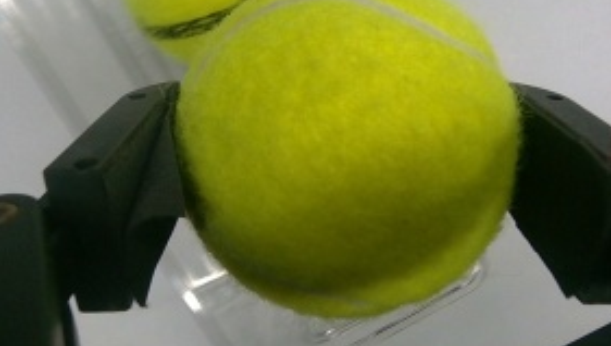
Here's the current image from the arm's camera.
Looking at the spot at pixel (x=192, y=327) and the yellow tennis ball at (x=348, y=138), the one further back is the spot at pixel (x=192, y=327).
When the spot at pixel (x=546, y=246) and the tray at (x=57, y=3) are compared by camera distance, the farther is the tray at (x=57, y=3).
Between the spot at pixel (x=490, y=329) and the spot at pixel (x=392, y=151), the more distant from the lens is the spot at pixel (x=490, y=329).
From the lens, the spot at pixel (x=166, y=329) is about 25 cm away.
